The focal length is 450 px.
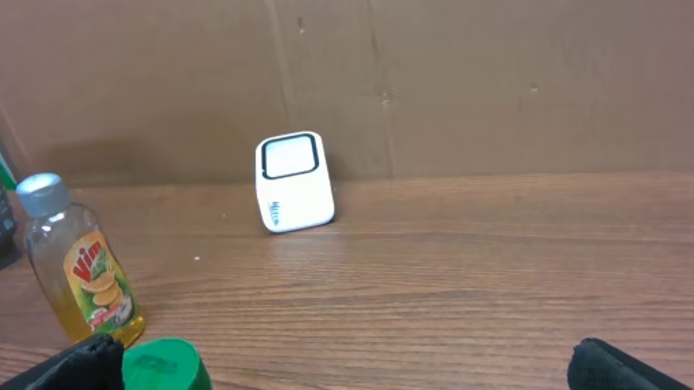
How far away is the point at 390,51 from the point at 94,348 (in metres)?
0.547

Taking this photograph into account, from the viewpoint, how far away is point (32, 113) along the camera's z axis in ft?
2.788

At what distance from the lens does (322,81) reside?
62.8 centimetres

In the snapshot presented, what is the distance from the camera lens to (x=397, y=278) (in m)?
0.431

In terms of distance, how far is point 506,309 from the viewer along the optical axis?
0.366 m

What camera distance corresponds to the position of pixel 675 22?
465 millimetres

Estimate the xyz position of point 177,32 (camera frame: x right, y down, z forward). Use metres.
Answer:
(-0.251, -0.243, 0.668)

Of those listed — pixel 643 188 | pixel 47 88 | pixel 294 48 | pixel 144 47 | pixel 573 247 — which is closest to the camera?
pixel 573 247

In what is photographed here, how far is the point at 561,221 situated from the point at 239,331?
0.346 meters

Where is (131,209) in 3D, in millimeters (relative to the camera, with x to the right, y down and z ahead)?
(-343, 23, 715)

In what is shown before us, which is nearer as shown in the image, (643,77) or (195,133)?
(643,77)

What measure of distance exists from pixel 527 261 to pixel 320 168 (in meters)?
0.261

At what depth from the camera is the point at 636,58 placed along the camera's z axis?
0.490m

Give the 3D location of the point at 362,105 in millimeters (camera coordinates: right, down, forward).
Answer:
(21, -126, 624)

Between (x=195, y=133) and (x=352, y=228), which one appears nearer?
(x=352, y=228)

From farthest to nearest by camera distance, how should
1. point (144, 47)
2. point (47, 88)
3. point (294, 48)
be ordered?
point (47, 88), point (144, 47), point (294, 48)

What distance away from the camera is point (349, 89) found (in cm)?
61.9

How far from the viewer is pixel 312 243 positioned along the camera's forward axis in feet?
1.709

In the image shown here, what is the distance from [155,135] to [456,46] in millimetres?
521

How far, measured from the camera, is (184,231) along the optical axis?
1.988 ft

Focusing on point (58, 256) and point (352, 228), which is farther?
point (352, 228)

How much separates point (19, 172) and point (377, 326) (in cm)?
92.3

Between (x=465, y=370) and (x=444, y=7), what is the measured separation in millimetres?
414
